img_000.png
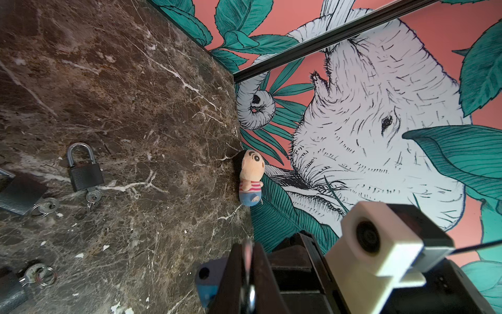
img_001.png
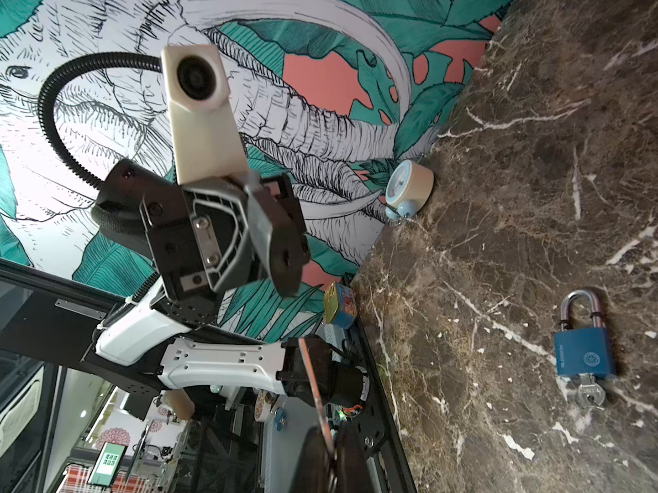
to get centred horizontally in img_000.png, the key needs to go right.
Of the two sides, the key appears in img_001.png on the right.
